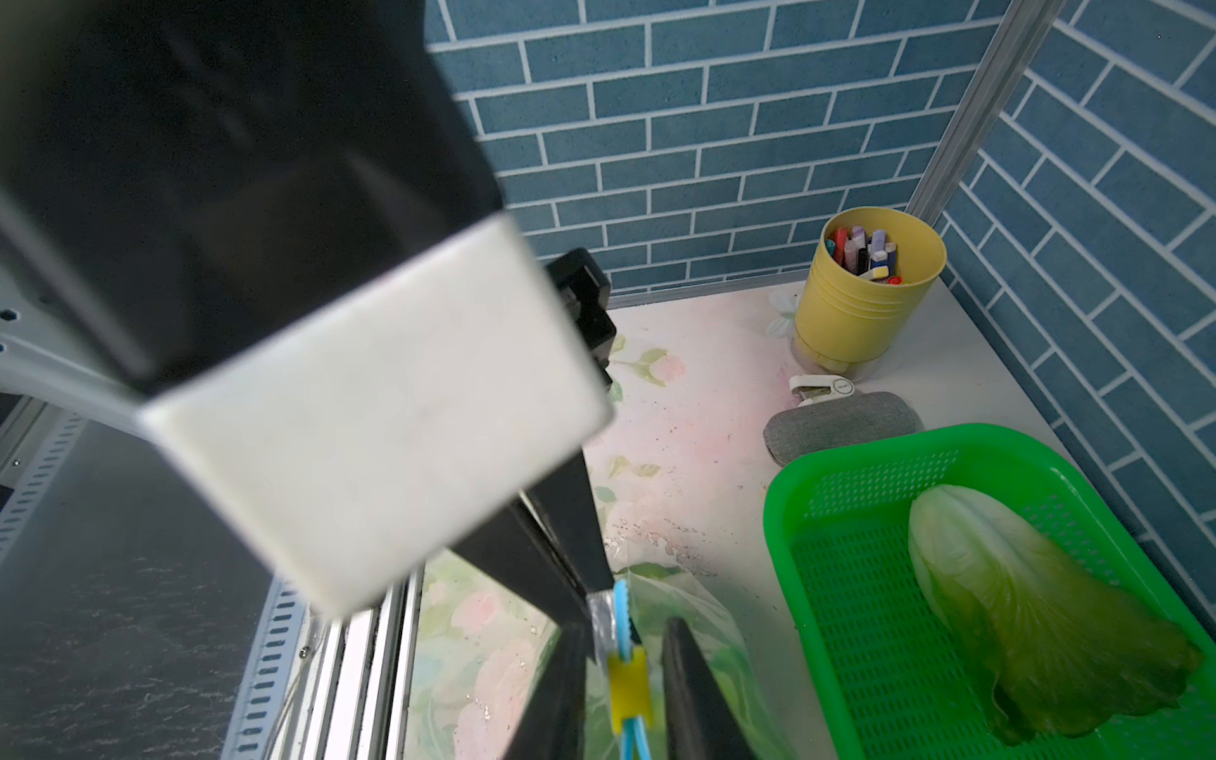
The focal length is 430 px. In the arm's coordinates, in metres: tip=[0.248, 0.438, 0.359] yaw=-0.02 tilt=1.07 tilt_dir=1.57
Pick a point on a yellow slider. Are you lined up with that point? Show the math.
Yellow slider: at (629, 690)
Where the gripper would land if lowered vertically: (629, 694)
Gap right in the image ≈ 0.003 m
Gap up in the image ≈ -0.009 m
Image right, in the arm's axes = (cos(yaw), sin(yaw)) = (cos(-0.02), sin(-0.02)) = (1.000, -0.020)
Image up, in the arm's axes = (-sin(yaw), cos(yaw)) = (0.020, 1.000)
Move = gap right × image right + gap up × image up = 0.003 × (1.000, -0.020) + (-0.009) × (0.020, 1.000) = (0.003, -0.009) m
Goal = tip + move = (0.248, 0.438) + (0.003, -0.009) = (0.251, 0.429) m
Distance to move = √(0.003² + (-0.009)²) = 0.009 m
Lined up (within 0.02 m)? 0.009 < 0.02, so yes
